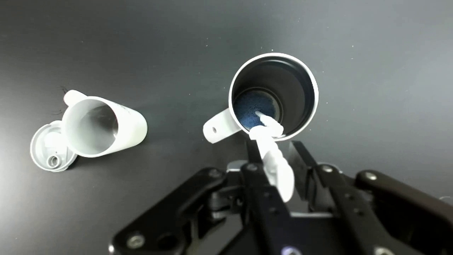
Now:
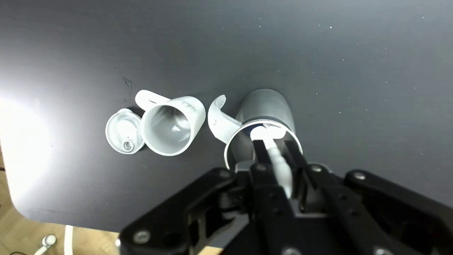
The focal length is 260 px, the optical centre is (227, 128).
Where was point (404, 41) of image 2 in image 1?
[338, 63]
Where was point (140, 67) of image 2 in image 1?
[81, 77]
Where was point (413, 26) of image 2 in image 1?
[343, 50]
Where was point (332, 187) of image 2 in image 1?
on the gripper
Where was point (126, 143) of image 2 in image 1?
[53, 158]
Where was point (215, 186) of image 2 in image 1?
on the gripper
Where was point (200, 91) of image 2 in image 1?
[143, 104]
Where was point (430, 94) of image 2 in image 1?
[367, 113]
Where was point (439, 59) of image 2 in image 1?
[370, 81]
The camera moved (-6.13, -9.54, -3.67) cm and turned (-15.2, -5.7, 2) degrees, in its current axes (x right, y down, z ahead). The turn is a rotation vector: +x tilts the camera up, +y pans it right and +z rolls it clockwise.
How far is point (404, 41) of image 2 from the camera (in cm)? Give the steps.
Same point in image 1: (338, 63)
Lens distortion: small
Without the rotation = (338, 63) rotated by (15.2, 5.7, -2) degrees = (382, -29)
Disparity in y = -29 − 41 = -70 px
Pixels from centre = -29 − 128 = -157 px
Depth = (focal length × move down − pixels from centre × move ahead) / disparity = (260 × (-9.54) − (-157) × (-3.67)) / (-70) = (-2480.4 − 576.19) / (-70) = -3056.59 / (-70) = 43.7 cm
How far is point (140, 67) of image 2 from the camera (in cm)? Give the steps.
Same point in image 1: (81, 77)
Lens distortion: small
Without the rotation = (81, 77) rotated by (15.2, 5.7, -2) degrees = (99, 10)
Disparity in y = 10 − 67 = -57 px
Pixels from centre = 10 − 128 = -118 px
Depth = (focal length × move down − pixels from centre × move ahead) / disparity = (260 × (-9.54) − (-118) × (-3.67)) / (-57) = (-2480.4 − 433.06) / (-57) = -2913.46 / (-57) = 51.1 cm
